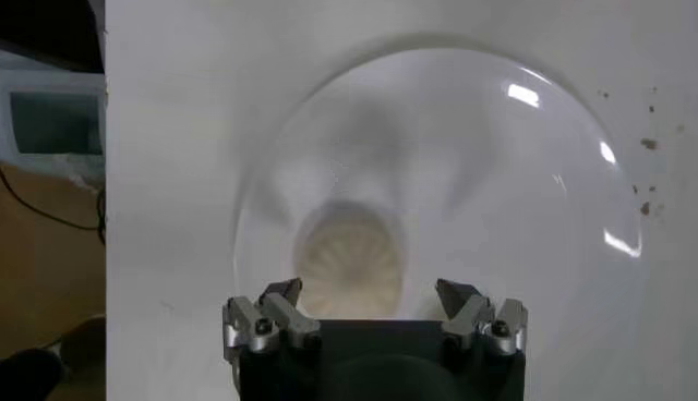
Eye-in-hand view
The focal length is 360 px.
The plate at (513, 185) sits 29.3 centimetres from the camera.
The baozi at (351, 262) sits 27.6 centimetres from the camera.
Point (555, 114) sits 28.5 centimetres from the camera.
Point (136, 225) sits 27.0 centimetres from the camera.
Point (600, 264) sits 30.1 centimetres from the camera.
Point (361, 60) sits 28.1 centimetres from the camera.
